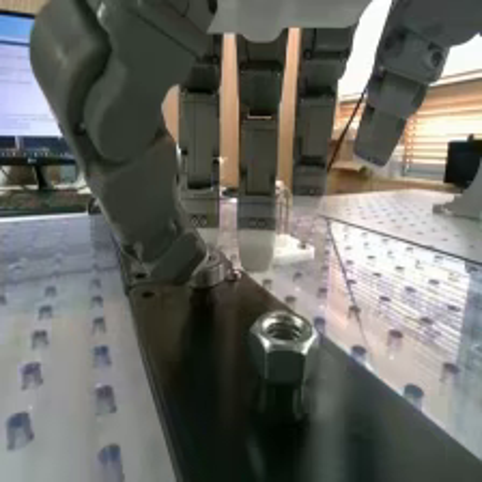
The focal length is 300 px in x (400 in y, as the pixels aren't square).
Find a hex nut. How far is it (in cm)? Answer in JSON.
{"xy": [282, 345], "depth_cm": 8.1}
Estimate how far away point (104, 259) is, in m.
0.23
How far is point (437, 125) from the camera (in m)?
2.46
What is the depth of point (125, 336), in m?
0.14
